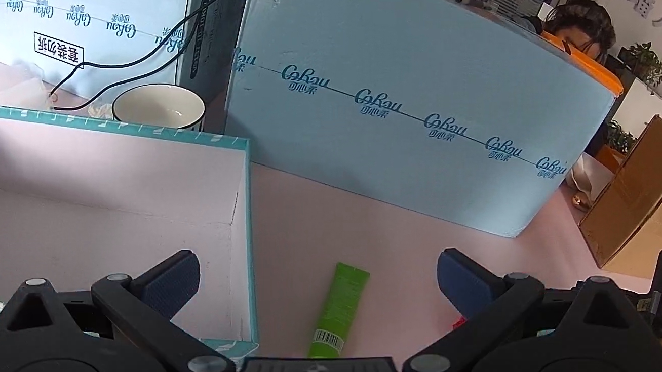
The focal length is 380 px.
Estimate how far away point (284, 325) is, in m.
0.327
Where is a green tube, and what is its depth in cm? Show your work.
Location: (339, 309)
Edge pixels: (321, 308), (354, 319)
Span in pixels = sqrt((354 - 321)^2 + (319 - 308)^2) = 35 px
True span: about 3.3 cm
Depth = focal length * true span / span in pixels = 380 * 3.3 / 35 = 35.8 cm
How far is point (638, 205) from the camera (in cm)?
47.5
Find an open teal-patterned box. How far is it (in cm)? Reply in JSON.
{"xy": [81, 180], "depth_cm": 33.3}
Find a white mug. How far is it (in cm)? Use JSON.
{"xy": [159, 108], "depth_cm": 43.7}
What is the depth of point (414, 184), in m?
0.482
